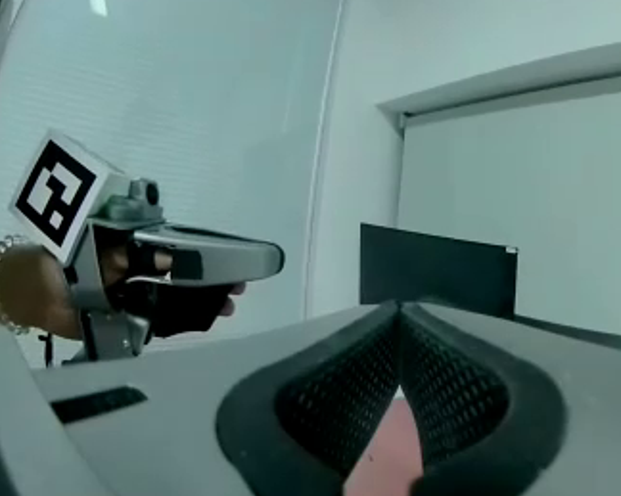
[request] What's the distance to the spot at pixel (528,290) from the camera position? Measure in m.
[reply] approx. 0.847 metres
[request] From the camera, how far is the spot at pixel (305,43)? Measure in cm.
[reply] approx. 110.6 centimetres
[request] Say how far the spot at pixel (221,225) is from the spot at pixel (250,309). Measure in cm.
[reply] approx. 35.3 centimetres
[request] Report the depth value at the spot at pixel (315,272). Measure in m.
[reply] approx. 1.337 metres
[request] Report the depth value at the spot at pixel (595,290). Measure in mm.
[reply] approx. 645 millimetres
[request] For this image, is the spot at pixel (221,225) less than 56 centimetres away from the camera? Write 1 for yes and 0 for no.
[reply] 0
